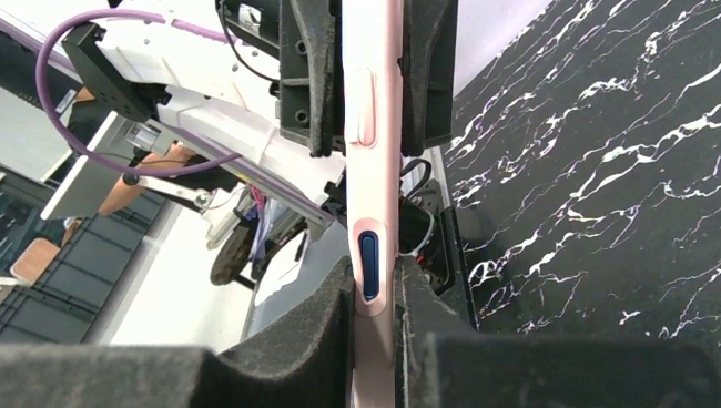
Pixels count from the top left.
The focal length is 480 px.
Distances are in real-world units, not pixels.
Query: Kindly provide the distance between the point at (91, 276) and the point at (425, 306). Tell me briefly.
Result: 271.1 cm or so.
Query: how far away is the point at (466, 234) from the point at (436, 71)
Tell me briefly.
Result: roughly 35.2 cm
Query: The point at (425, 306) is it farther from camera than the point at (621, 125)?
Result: no
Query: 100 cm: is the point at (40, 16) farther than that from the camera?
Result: no
